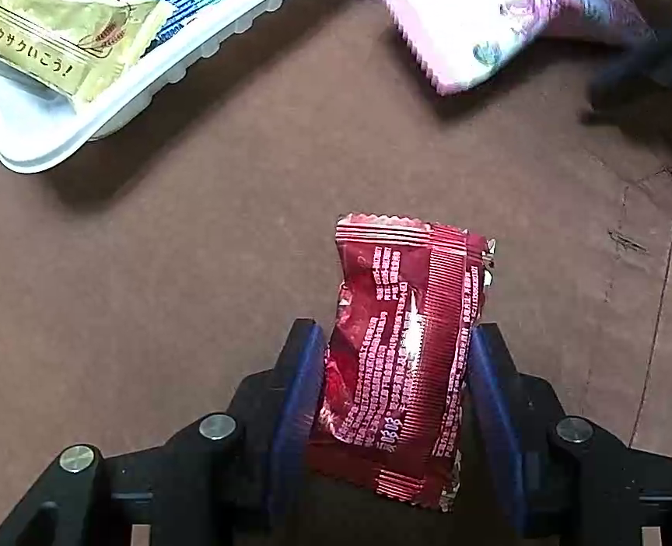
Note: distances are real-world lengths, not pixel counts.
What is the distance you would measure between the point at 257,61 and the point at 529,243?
0.120 meters

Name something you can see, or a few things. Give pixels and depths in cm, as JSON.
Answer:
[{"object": "small red foil packet", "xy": [403, 348], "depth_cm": 11.8}, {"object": "white tray", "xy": [221, 29], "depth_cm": 15.7}, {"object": "brown tabletop", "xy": [99, 263], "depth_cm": 15.6}]

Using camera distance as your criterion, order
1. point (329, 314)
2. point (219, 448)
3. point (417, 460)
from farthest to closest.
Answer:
point (329, 314)
point (417, 460)
point (219, 448)

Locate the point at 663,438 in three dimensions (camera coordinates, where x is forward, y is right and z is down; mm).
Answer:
(126, 104, 59)

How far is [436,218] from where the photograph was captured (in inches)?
5.91

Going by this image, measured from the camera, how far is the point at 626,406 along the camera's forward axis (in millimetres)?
130

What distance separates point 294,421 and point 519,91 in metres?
0.140

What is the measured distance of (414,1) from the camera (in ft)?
0.464

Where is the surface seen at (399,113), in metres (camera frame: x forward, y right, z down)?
(0.161, 0.022, -0.055)

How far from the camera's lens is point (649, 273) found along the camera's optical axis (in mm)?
140

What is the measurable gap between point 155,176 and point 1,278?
79 millimetres

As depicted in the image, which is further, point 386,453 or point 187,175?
point 187,175

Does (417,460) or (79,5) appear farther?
(79,5)

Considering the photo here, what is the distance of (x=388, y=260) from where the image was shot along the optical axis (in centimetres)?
12.1

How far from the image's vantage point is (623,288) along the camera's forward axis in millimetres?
139

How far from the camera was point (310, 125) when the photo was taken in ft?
0.532

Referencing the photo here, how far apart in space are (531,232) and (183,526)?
13.1 cm

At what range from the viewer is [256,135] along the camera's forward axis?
0.162 metres
